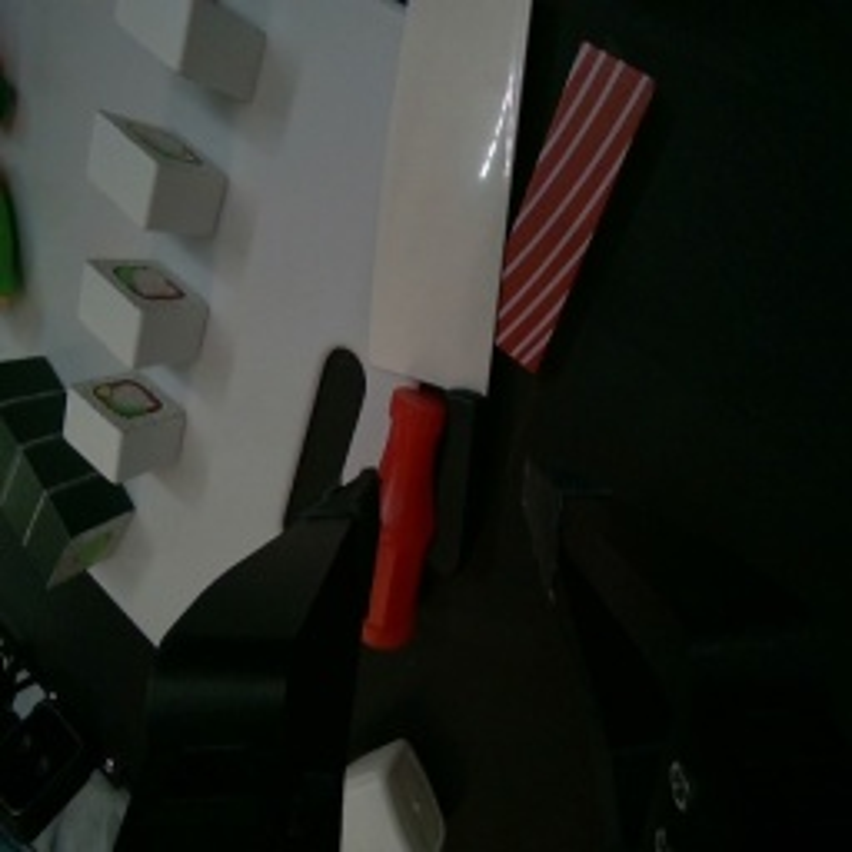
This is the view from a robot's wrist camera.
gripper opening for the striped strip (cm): 2.2
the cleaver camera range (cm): 18.8
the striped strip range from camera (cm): 16.3
